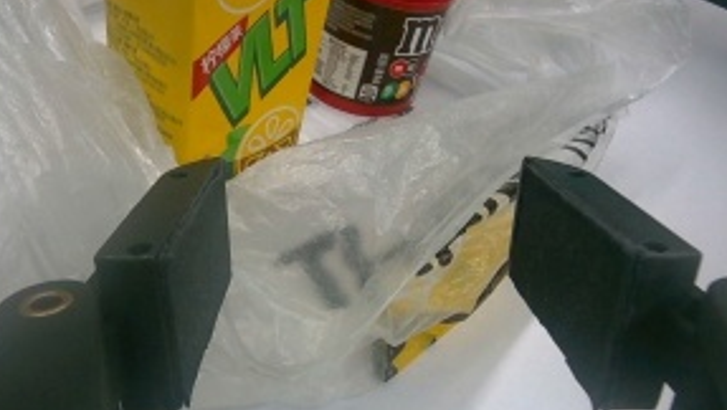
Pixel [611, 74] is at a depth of 10 inches.
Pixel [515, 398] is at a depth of 7 inches.
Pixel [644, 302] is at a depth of 3 inches.
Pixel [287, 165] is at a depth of 5 inches.
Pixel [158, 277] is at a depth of 3 inches.
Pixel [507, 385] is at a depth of 8 inches.
